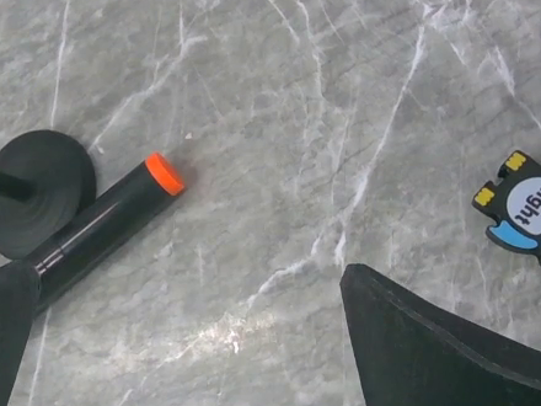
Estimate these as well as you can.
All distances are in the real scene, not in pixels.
how far between pixel 472,233 and pixel 70,389
Tell me briefly. -> Close to 29 centimetres.
how far between pixel 433,198 and pixel 208,19
Tell me briefly. -> Close to 21 centimetres.
how far between pixel 82,206 and pixel 461,369
Tell me briefly. -> Close to 35 centimetres.
How far from the camera would you say pixel 472,233 is? Tell me briefly. -> Roughly 32 centimetres from the viewpoint.
how far away is pixel 208,19 from the camera in this shot
Tell me briefly. -> Close to 41 centimetres.
How far back is pixel 433,198 relative to pixel 461,369, as seen by the camera? Tell me briefly. -> My estimate is 25 centimetres.
Find the distance between pixel 70,389 and the camera. Tell me briefly. -> Depth: 38 centimetres.
What is the distance between the camera and pixel 82,206? Tell me briefly. -> Maybe 39 centimetres.
